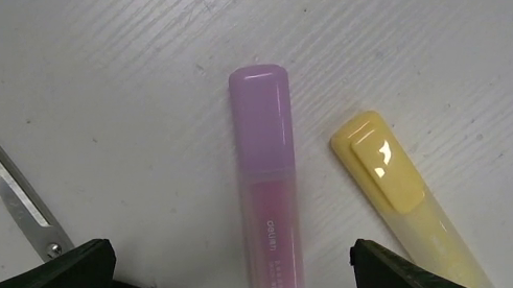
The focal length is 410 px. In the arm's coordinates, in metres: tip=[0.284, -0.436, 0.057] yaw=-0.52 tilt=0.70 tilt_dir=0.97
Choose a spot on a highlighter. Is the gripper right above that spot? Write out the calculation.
Highlighter: at (365, 144)
Where the gripper would land: (230, 222)
Gap right in the picture ≈ 0.055 m
Gap up in the picture ≈ 0.036 m
Picture right, in the arm's axes = (cos(yaw), sin(yaw)) = (cos(-0.52), sin(-0.52)) = (0.868, -0.497)
Picture up, in the arm's axes = (-sin(yaw), cos(yaw)) = (0.497, 0.868)
Move = gap right * picture right + gap up * picture up = 0.055 * (0.868, -0.497) + 0.036 * (0.497, 0.868) = (0.066, 0.004) m
Target = tip + move = (0.284, -0.436) + (0.066, 0.004) = (0.350, -0.432) m
Length of the move = sqrt(0.066^2 + 0.004^2) = 0.066 m
Lined up (within 0.02 m)? 0.066 >= 0.02, so no
